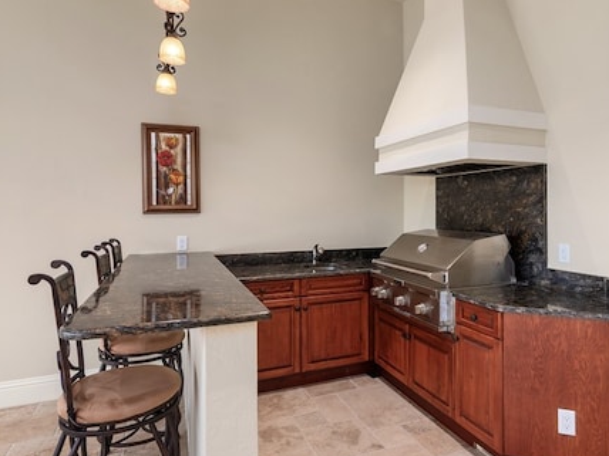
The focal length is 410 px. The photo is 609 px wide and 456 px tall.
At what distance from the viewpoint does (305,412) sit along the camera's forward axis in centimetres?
285

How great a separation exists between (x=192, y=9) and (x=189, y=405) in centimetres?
292

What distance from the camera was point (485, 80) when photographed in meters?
2.35

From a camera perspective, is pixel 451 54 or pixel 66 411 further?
pixel 451 54

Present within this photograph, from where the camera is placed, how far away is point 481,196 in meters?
2.98

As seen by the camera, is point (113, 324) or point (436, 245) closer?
point (113, 324)

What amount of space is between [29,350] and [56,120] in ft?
5.36

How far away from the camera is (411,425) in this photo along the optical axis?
8.57 ft

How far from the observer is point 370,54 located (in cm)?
391

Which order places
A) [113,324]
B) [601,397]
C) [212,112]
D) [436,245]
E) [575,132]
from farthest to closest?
[212,112]
[436,245]
[575,132]
[601,397]
[113,324]

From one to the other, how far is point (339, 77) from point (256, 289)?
6.91 feet

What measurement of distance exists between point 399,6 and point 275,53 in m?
1.43

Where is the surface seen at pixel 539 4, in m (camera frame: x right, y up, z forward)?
(1.49, 1.41, 2.40)

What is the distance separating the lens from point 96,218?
3.25m

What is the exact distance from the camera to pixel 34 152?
10.2ft

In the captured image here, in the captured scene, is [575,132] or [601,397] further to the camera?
[575,132]

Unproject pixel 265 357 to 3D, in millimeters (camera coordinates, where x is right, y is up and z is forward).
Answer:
(-270, -946, 3141)

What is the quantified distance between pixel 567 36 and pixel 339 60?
2.04 metres

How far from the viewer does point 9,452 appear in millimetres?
2534

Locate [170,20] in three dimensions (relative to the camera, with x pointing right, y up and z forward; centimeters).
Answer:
(-72, 113, 230)

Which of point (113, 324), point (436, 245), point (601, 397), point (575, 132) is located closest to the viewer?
point (113, 324)

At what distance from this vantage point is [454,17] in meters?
2.59

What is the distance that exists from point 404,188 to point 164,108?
2.28 metres
